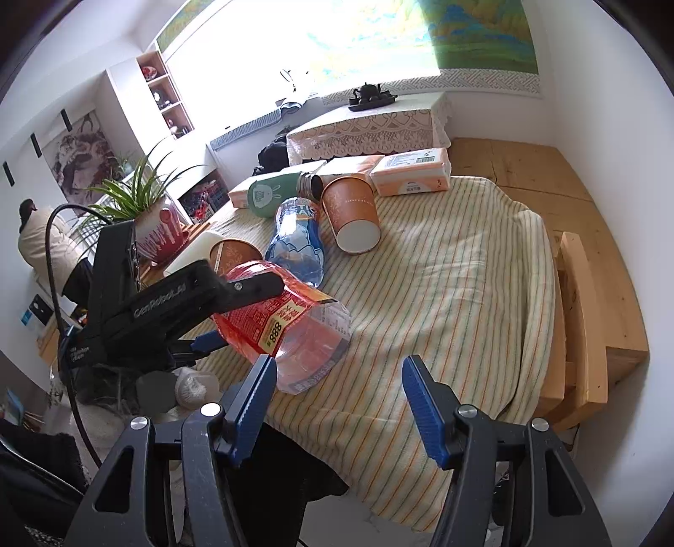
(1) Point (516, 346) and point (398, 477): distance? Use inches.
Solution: 5.9 inches.
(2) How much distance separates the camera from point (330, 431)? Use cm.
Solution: 17.8 centimeters.
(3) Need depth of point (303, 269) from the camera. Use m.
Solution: 0.262 meters.
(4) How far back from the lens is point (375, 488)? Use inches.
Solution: 5.8 inches.
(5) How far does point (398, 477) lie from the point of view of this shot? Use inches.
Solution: 5.5 inches.
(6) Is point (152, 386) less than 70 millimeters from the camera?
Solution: No.
